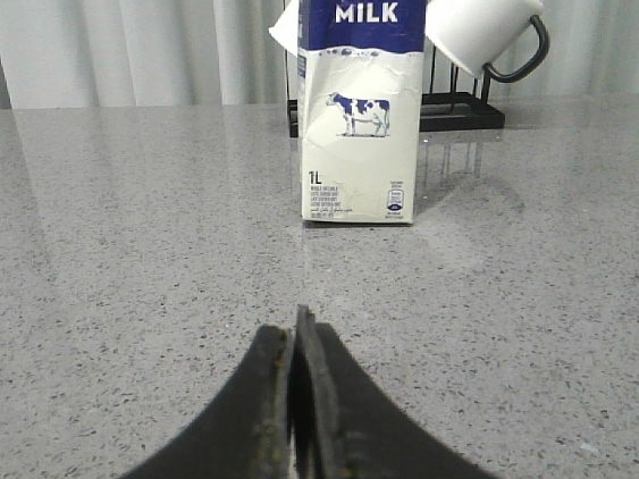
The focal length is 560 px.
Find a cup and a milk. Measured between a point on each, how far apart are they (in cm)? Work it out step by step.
Cup: at (473, 22), depth ≈ 51.6 cm
Milk: at (360, 35), depth ≈ 32.1 cm
Offset across the image ≈ 15.2 cm
Depth offset = 51.6 - 32.1 = 19.5 cm
Total distance = √(offset across the image² + depth offset²) = √(15.2² + 19.5²) = 24.7 cm
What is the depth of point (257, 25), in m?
0.727
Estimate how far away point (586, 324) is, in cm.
26.3
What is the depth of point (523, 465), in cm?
19.0
